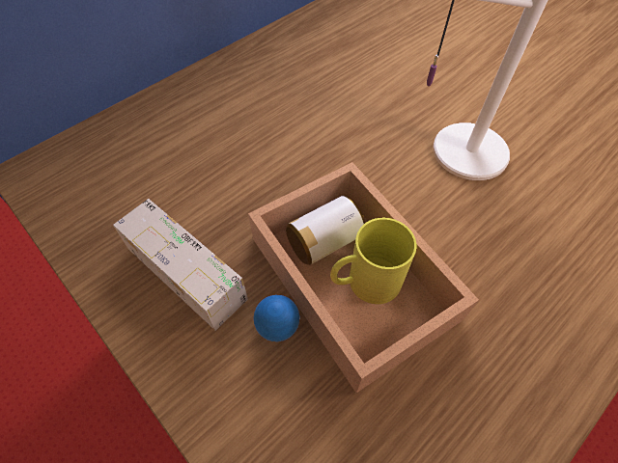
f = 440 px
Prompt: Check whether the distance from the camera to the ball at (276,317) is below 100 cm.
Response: Yep

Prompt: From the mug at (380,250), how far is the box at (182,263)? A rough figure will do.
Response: 30 cm

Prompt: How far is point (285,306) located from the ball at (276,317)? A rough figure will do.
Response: 2 cm

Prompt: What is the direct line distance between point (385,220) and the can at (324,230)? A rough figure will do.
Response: 10 cm

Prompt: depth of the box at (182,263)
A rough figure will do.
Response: 64 cm

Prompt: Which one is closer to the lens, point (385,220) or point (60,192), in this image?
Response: Point (385,220)

